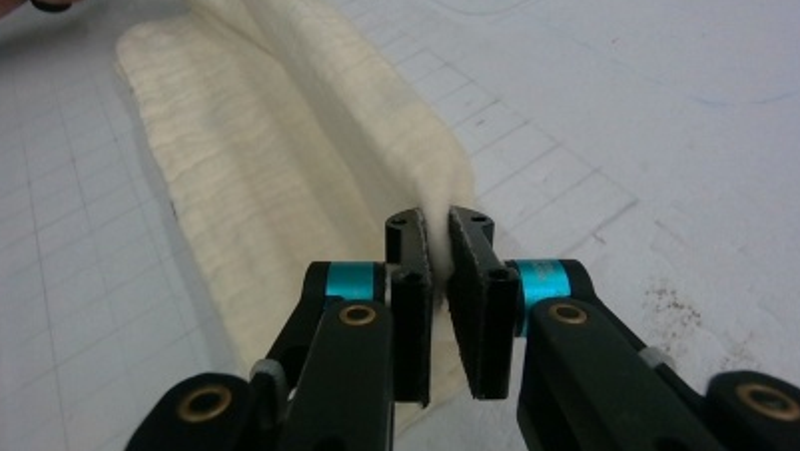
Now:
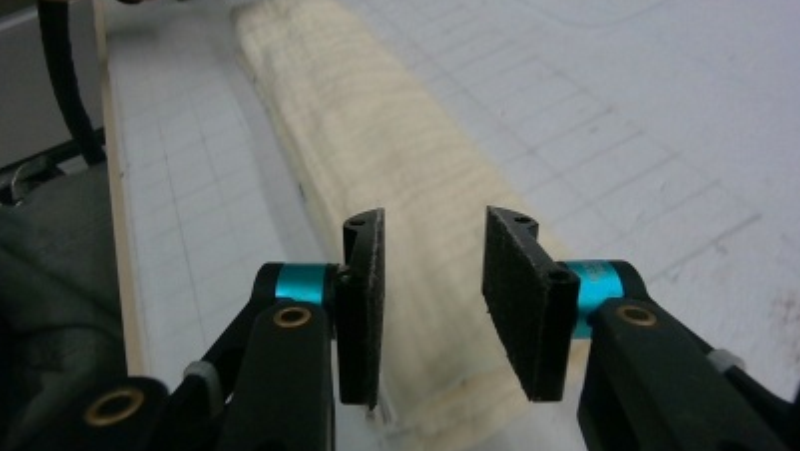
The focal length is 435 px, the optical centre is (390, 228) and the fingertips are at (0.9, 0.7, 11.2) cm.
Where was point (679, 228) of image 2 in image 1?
[560, 220]
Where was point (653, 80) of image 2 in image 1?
[540, 67]
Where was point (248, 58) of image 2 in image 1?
[126, 66]
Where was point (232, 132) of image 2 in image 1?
[106, 150]
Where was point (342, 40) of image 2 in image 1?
[230, 40]
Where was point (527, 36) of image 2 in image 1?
[419, 27]
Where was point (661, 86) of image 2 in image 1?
[547, 73]
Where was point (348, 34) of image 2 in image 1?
[238, 32]
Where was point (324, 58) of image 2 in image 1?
[210, 60]
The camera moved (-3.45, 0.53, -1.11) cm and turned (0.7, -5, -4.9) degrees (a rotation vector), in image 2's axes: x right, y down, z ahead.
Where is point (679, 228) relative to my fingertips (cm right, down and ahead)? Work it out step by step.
Same point in image 1: (560, 220)
Lens distortion: small
Corrected for the turn = (560, 220) rotated by (-0.7, 5, 4.9) degrees = (605, 242)
Disparity in x = 605 - 679 = -74 px
Pixels from centre = 605 - 390 = 215 px
Depth = (focal length · move right - pixels from centre · move ahead) / disparity = (435 · (-3.45) - 215 · (-1.11)) / (-74) = (-1500.75 - (-238.65)) / (-74) = -1262.1 / (-74) = 17.1 cm
Right of the camera = (x - centre x) · depth / focal length = (679 - 390) · 17.1 / 435 = 11.4 cm
Down from the camera = (y - centre y) · depth / focal length = (228 - 228) · 17.1 / 435 = 0.0 cm
Offset = (right, down, depth) - fingertips = (11.4, 0.0, 17.1) - (0.9, 0.7, 11.2) = (10.5, -0.7, 5.9) cm
If I closed now, would that point be between the fingertips? no
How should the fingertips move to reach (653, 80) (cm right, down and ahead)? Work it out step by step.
Same point in image 1: (540, 67)
Lens distortion: small
Corrected for the turn = (540, 67) rotated by (-0.7, 5, 4.9) degrees = (597, 83)
Disparity in x = 597 - 653 = -56 px
Pixels from centre = 597 - 390 = 207 px
Depth = (focal length · move right - pixels from centre · move ahead) / disparity = (435 · (-3.45) - 207 · (-1.11)) / (-56) = (-1500.75 - (-229.77)) / (-56) = -1270.98 / (-56) = 22.7 cm
Right of the camera ≈ 13.9 cm
Down from the camera ≈ -7.8 cm
Offset = (right, down, depth) - fingertips = (13.9, -7.8, 22.7) - (0.9, 0.7, 11.2) = (13.0, -8.5, 11.5) cm
If I closed now, would that point be between the fingertips? no
